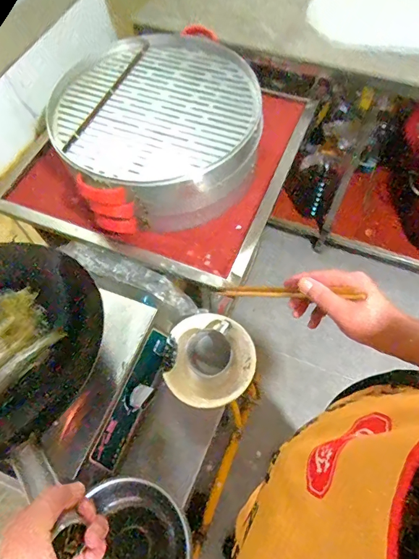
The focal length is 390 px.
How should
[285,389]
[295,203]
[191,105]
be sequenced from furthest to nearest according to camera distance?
[295,203]
[285,389]
[191,105]

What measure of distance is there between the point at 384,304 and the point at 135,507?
1.760ft

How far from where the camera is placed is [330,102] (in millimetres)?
1301

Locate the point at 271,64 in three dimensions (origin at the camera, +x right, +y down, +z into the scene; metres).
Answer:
(0.150, -0.520, 0.935)

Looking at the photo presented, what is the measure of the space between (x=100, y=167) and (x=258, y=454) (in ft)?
3.35

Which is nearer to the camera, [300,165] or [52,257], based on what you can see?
[52,257]

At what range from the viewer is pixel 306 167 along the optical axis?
1.48 m

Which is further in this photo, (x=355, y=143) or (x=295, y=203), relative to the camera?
(x=295, y=203)

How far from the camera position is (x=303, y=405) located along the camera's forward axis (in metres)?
1.32

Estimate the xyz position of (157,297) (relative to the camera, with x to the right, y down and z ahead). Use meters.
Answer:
(-0.108, 0.036, 0.799)

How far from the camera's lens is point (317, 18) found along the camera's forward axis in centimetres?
123.2

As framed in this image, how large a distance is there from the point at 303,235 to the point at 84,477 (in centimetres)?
122.2

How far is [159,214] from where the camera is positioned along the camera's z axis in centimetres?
80.1

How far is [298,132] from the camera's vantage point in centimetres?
99.1

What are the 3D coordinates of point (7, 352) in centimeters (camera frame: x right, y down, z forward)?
(-32.2, 11.7, 61.8)

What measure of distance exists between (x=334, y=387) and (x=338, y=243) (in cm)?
56.0

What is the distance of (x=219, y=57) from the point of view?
2.740ft

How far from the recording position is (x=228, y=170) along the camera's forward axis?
778 mm

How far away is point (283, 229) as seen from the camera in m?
1.58

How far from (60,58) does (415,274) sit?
140.1cm

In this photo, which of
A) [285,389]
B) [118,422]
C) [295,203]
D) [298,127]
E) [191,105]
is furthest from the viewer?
[295,203]

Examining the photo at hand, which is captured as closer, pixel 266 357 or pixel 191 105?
pixel 191 105

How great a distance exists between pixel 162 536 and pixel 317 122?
1344mm
